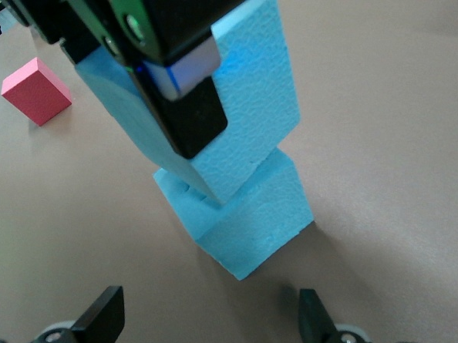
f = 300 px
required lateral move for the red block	left
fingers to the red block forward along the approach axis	24.9 cm
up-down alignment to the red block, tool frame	up: 15.7 cm
